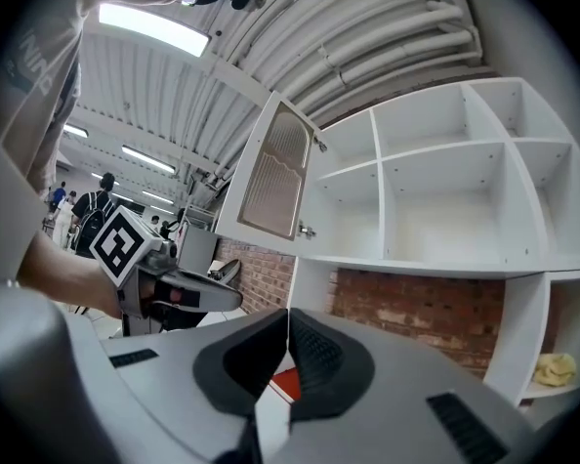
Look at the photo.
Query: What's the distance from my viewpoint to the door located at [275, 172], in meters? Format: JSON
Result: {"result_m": 0.475}
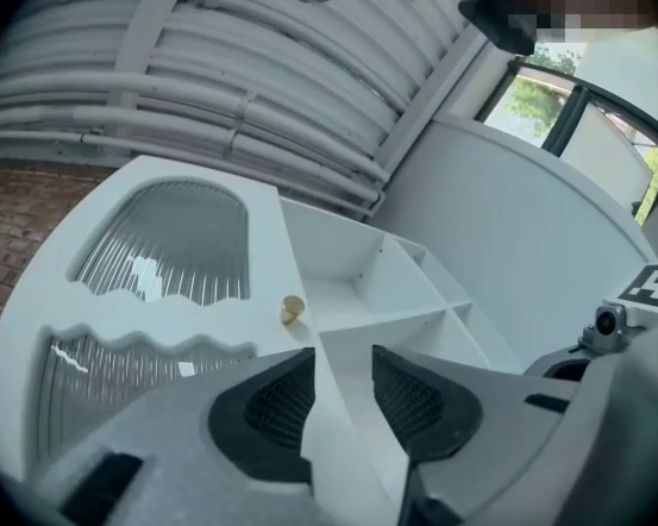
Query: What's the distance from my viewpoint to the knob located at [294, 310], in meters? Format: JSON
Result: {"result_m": 0.153}
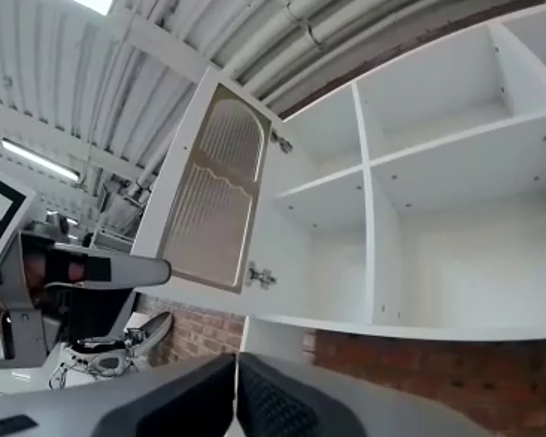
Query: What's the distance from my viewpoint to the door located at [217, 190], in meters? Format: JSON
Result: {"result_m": 0.513}
